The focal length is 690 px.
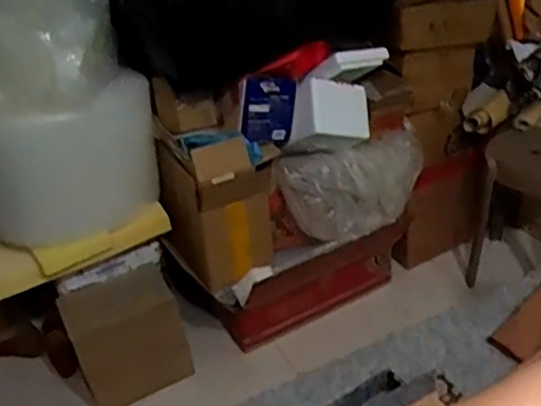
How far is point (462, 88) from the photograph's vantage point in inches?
81.12

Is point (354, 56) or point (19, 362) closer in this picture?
point (354, 56)

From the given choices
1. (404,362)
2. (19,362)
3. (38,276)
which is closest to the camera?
(404,362)

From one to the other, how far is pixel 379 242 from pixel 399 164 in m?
0.268

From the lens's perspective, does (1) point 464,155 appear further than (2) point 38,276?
Yes

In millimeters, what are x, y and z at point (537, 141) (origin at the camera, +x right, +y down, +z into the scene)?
(797, -185, 2032)

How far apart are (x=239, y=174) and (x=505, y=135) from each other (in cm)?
83.0

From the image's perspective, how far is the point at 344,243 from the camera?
6.333ft

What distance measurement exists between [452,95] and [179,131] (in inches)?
32.87

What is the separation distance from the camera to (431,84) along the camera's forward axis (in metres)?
1.999

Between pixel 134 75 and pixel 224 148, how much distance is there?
38.6cm

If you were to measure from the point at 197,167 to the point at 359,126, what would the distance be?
0.477 metres

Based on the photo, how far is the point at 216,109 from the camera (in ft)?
5.969

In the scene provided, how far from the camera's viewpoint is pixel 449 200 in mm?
2211

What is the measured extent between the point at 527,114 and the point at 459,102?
0.212 m

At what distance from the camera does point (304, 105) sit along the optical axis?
1831 millimetres

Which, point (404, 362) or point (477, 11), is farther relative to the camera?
point (477, 11)

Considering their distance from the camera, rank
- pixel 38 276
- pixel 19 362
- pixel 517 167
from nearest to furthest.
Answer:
pixel 38 276 → pixel 517 167 → pixel 19 362

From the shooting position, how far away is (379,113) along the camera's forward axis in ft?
6.485

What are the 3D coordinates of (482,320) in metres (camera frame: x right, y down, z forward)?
(0.304, 0.169, 0.980)

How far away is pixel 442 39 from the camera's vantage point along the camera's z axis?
1906 millimetres

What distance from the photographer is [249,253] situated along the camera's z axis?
1857mm

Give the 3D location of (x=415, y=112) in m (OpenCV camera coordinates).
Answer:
(0.432, -0.269, 2.040)
